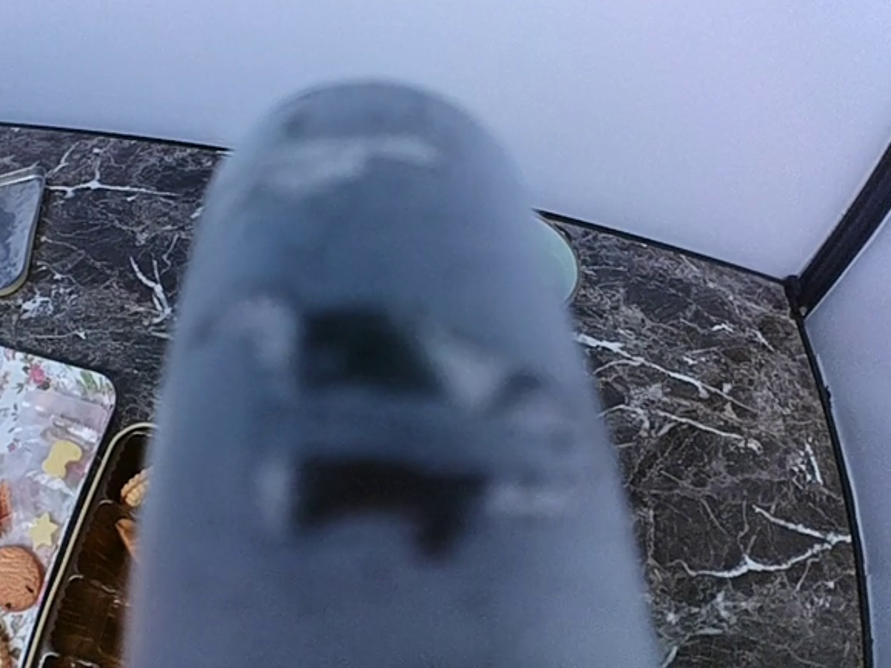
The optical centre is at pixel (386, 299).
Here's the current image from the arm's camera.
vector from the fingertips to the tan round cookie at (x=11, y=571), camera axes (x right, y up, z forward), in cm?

(-22.0, -10.7, 13.2)

